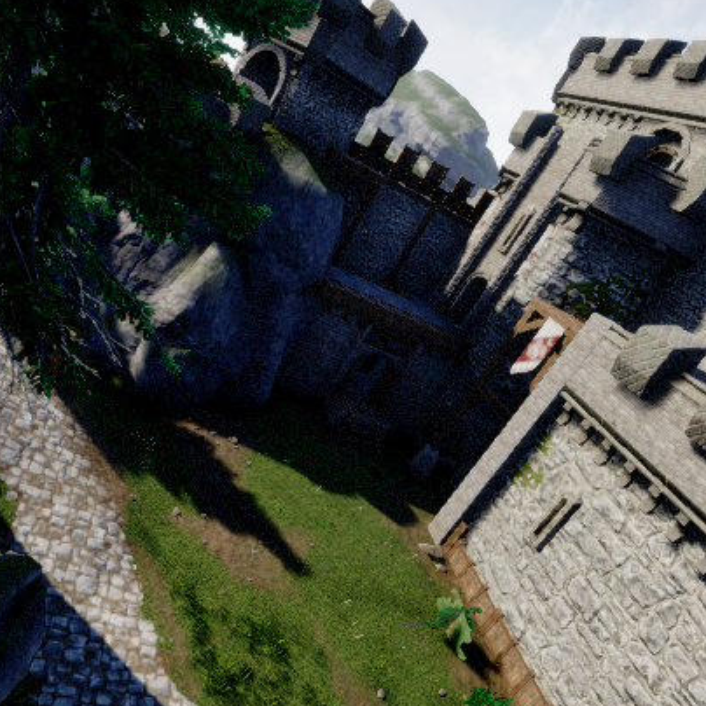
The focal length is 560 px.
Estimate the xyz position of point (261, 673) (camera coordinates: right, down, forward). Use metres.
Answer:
(-2.41, 7.96, 14.79)

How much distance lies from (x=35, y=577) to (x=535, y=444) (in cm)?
1826

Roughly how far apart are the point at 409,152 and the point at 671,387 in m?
19.3

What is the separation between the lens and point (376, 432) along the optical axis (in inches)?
1092

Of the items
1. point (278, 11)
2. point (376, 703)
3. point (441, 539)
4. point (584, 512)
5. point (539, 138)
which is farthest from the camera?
point (539, 138)

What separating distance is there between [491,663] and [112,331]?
17635 millimetres

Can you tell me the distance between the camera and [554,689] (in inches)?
731

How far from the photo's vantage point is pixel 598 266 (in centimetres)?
2611

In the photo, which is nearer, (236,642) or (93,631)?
(93,631)

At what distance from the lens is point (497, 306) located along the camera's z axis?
29.0m

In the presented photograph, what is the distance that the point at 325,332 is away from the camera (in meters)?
26.5

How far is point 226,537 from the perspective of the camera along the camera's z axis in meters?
17.8

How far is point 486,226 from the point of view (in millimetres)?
30705

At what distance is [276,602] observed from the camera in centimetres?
1691

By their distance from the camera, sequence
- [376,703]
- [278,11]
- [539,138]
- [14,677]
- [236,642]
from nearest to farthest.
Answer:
[278,11]
[14,677]
[236,642]
[376,703]
[539,138]

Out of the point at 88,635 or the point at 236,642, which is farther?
the point at 236,642

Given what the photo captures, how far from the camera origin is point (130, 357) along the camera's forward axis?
21.2 m

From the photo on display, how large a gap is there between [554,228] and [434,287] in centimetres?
939

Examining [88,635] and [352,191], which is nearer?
[88,635]

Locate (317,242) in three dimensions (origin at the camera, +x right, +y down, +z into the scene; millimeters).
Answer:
(-1680, -5036, 24511)

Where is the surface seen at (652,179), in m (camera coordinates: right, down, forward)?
(12.34, -7.42, 24.40)

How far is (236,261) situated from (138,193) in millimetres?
18218

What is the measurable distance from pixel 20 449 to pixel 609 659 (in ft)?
57.0
